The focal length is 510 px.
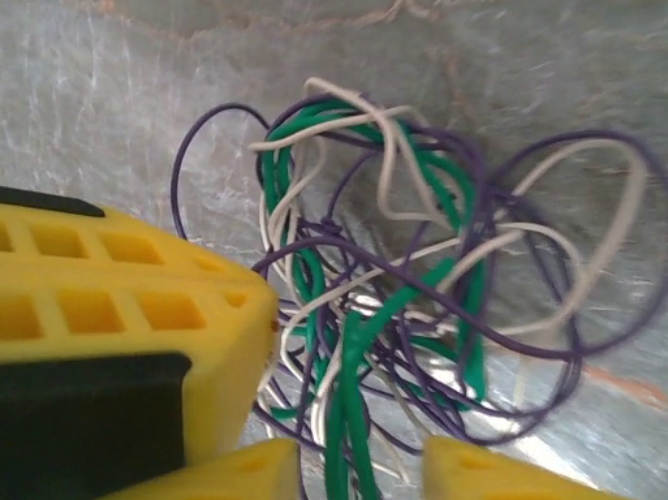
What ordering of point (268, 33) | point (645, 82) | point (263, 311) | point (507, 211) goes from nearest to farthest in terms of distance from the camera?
1. point (263, 311)
2. point (645, 82)
3. point (507, 211)
4. point (268, 33)

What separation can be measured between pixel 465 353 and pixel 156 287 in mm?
92

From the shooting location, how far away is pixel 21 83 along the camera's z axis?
0.774 ft

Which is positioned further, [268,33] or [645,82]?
[268,33]

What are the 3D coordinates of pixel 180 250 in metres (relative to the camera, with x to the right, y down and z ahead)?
(-0.029, 0.000, 0.099)

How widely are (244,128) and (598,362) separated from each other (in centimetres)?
13.7

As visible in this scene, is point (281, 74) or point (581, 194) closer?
point (581, 194)

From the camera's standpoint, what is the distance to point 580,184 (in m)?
0.13

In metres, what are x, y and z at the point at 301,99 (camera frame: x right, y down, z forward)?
(-0.010, -0.049, 0.169)

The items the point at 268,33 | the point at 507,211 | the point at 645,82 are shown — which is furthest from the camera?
the point at 268,33

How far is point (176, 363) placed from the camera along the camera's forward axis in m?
0.07

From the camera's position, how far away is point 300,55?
0.17 metres

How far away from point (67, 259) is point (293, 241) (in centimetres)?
8.5

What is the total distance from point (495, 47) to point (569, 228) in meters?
0.05

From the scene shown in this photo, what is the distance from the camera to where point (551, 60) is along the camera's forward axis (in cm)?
13.2

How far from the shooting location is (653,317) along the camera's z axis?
0.426ft

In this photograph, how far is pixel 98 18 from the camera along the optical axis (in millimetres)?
206

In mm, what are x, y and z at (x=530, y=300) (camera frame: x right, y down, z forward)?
(57, 15, 145)

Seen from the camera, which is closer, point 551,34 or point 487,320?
point 551,34

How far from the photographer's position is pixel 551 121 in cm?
13.4

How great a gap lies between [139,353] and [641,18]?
13.3 cm

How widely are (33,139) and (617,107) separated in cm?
23.8

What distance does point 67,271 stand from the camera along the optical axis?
0.08m
